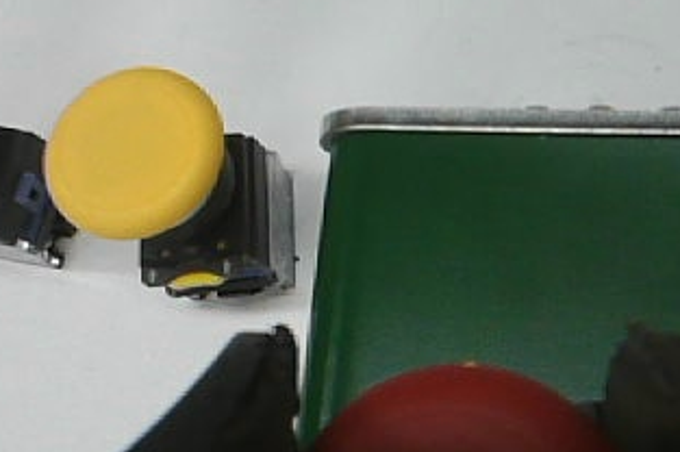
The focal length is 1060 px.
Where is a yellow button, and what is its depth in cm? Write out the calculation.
Position in the image: (133, 159)
Endpoints: (46, 153), (222, 153)
Apparent size = 222 − 46 = 176 px
Real size ≈ 3.8 cm
Distance from the camera = focal length × real size ÷ apparent size = 1060 × 3.8 ÷ 176 = 22.9 cm
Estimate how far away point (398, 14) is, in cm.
31.2
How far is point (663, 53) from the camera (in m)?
0.296
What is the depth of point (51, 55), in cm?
32.4
